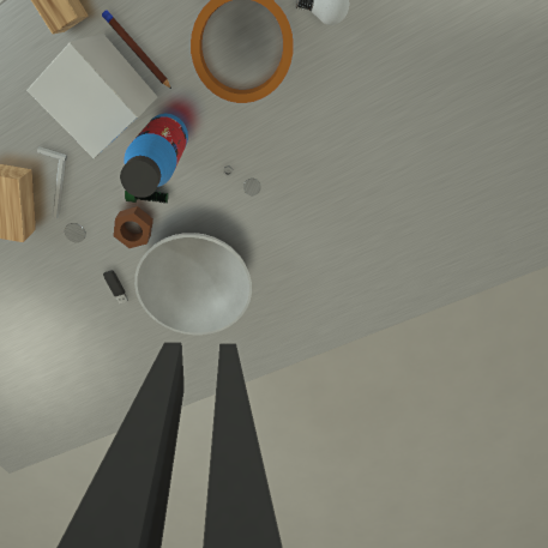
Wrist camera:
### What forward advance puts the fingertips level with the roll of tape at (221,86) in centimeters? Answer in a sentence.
Counting only the direction the gripper points, the roll of tape is ahead of the jaw tips by 37.8 centimeters.

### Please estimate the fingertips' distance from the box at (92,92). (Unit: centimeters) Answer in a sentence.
The box at (92,92) is located 32.5 centimeters from the end effector's fingertips.

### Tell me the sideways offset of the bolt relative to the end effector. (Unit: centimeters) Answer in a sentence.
Compared with the fingertips, the bolt sits off to the side by 8.6 centimeters left.

